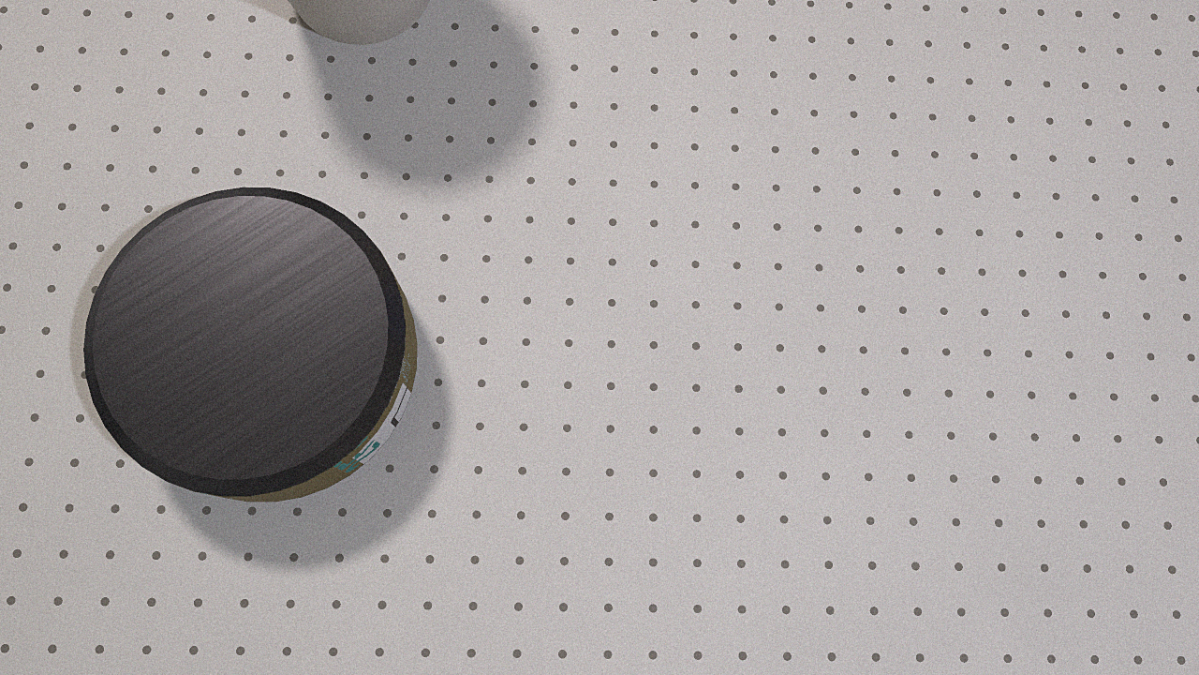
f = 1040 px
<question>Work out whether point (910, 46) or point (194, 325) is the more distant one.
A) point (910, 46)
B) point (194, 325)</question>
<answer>A)</answer>
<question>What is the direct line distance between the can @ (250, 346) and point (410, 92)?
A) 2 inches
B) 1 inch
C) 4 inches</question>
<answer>C)</answer>
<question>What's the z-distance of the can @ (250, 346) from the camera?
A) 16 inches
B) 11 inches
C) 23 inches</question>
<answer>B)</answer>
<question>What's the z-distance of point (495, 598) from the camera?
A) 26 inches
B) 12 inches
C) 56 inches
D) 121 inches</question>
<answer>B)</answer>
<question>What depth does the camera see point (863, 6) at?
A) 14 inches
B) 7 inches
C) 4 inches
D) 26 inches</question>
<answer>A)</answer>
